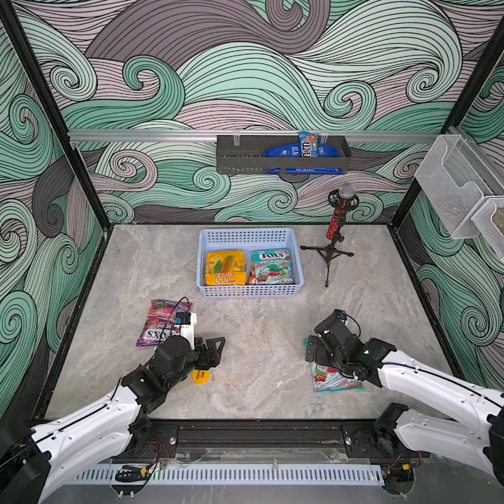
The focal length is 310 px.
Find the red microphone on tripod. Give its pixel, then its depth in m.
(345, 197), 0.961 m
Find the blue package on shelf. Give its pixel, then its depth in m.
(282, 150), 0.950 m
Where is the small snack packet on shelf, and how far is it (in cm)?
(309, 140), 92.9 cm
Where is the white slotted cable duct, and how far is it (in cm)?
(367, 475), 70.7 cm
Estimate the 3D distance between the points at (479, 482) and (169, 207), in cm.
121.0
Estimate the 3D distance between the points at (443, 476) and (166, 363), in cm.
69.3
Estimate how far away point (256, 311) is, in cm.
98.5
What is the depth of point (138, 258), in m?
1.126
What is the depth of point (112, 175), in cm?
110.9
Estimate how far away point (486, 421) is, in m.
0.430
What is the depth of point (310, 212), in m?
1.234
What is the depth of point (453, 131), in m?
0.920
